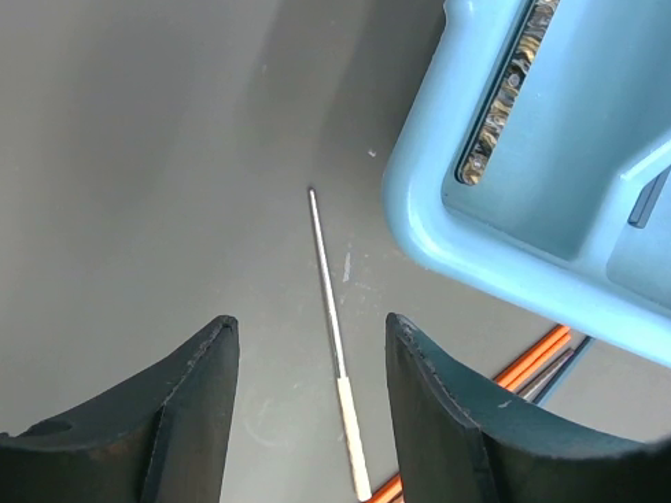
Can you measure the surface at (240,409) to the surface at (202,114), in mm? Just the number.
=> 152
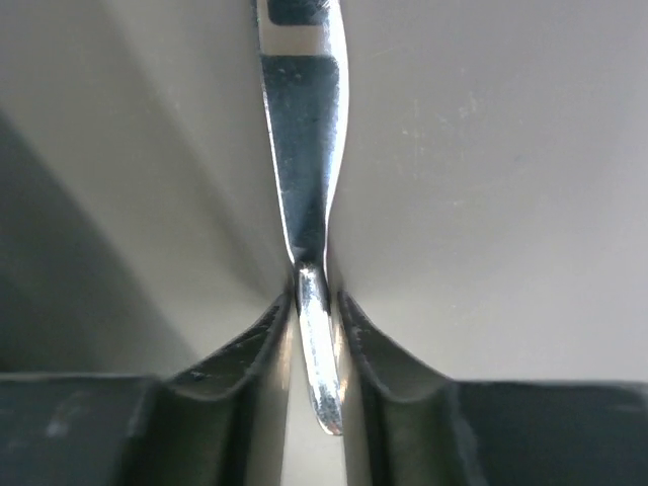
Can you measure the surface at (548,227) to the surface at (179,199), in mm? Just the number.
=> 125
